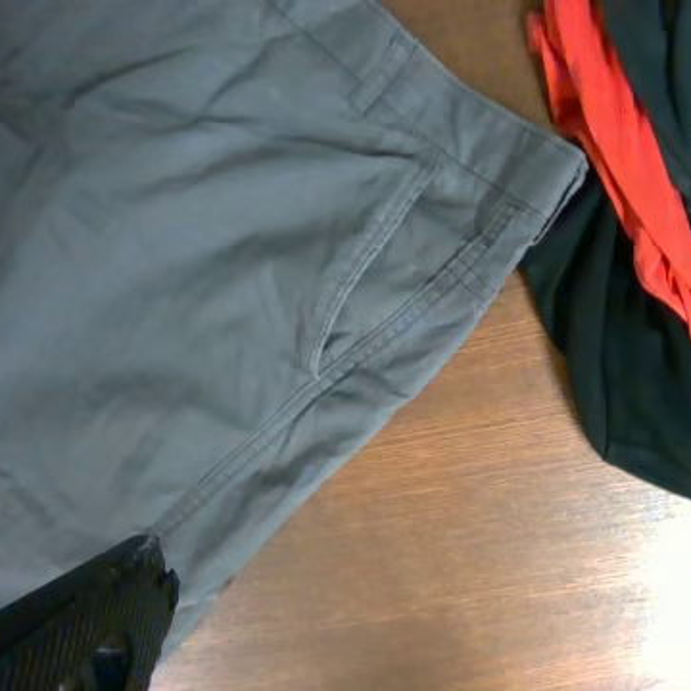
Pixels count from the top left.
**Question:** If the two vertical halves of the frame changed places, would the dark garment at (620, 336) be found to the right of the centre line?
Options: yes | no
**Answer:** no

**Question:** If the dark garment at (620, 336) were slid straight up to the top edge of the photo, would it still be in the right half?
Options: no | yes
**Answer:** yes

